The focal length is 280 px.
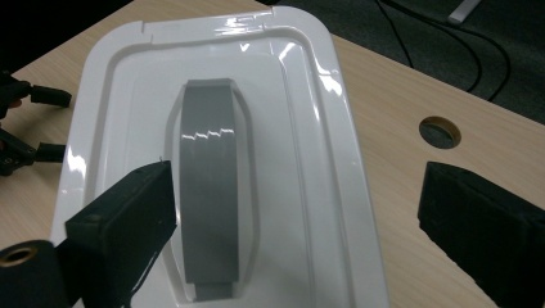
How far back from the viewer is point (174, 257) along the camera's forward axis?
16.9 centimetres

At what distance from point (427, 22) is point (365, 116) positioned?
1414 millimetres

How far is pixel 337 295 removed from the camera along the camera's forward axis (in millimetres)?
154

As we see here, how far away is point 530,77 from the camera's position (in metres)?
1.233

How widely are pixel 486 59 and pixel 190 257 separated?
163.6 centimetres

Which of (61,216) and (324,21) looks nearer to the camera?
(61,216)

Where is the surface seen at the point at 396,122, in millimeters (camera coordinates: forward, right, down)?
(355, 158, -40)

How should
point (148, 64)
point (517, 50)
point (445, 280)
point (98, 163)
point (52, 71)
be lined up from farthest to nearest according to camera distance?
point (517, 50) → point (52, 71) → point (445, 280) → point (148, 64) → point (98, 163)

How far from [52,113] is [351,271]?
42.9 centimetres

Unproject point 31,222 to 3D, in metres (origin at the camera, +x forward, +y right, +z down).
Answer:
(0.302, -0.262, 0.075)

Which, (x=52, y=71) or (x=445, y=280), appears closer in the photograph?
(x=445, y=280)

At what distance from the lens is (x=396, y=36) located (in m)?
1.383

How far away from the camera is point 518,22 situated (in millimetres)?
1418

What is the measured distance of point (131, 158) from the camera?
0.191 metres

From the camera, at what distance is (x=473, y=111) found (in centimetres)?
36.1

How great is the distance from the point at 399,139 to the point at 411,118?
0.130 ft

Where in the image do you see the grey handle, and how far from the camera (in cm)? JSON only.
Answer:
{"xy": [207, 191], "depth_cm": 12.5}

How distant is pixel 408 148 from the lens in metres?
0.335
